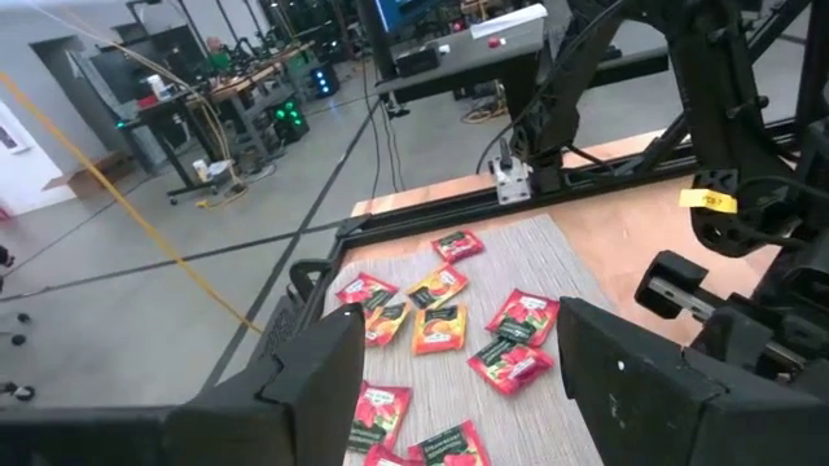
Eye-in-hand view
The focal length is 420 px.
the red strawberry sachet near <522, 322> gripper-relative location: Right by 4.2 inches, down by 7.7 inches, forward by 12.3 inches.
